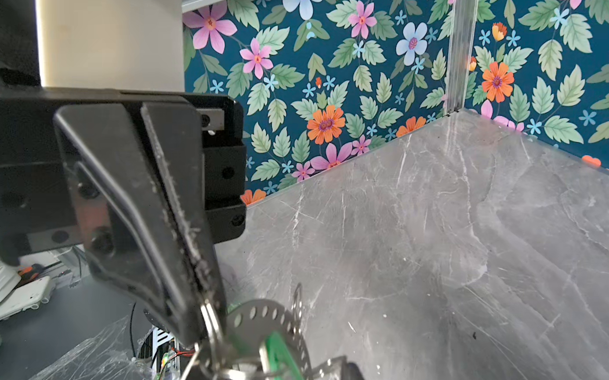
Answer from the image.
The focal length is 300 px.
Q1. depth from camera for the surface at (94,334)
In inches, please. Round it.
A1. 20 inches

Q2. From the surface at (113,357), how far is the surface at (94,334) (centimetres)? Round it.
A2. 8 centimetres

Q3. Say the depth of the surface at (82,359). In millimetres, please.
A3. 470 millimetres

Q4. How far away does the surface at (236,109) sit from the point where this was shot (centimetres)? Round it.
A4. 15 centimetres

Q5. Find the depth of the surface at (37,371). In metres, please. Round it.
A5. 0.47 metres

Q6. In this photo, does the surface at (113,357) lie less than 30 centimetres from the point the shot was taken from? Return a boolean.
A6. false

